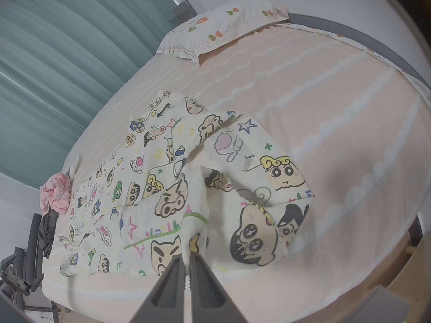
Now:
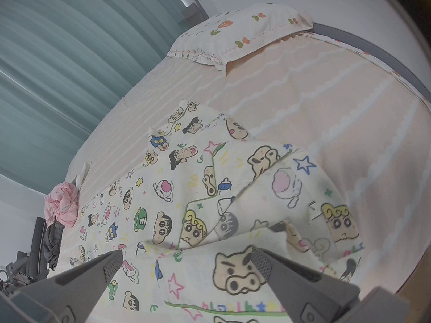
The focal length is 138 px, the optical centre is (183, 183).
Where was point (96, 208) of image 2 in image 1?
[85, 191]
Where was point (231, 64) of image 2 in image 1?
[204, 56]
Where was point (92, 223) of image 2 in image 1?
[81, 205]
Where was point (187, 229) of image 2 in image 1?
[148, 189]
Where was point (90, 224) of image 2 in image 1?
[79, 205]
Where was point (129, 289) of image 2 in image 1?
[103, 252]
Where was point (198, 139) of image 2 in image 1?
[164, 118]
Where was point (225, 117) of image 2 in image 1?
[188, 98]
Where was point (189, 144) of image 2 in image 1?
[160, 125]
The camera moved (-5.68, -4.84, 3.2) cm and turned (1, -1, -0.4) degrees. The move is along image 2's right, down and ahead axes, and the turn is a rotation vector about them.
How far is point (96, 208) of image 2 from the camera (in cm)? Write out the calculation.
Same point in image 1: (85, 191)
Lens distortion: too large to triangulate
Estimated depth ≈ 39.4 cm
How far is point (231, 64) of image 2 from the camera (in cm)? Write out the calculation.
Same point in image 1: (204, 56)
Lens distortion: too large to triangulate
Estimated depth ≈ 30.3 cm
